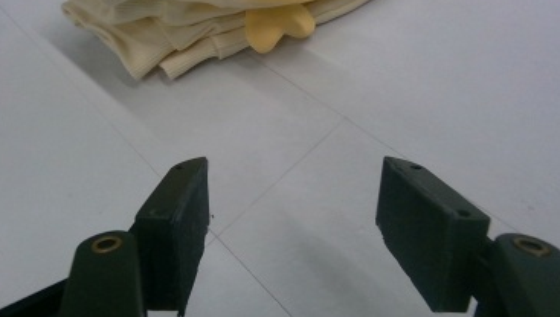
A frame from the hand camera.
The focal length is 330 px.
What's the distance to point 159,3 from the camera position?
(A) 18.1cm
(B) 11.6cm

A

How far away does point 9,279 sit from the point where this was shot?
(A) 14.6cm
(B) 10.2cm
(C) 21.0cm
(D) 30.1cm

A

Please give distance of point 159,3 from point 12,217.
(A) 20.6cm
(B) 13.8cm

B

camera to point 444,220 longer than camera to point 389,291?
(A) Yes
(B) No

B

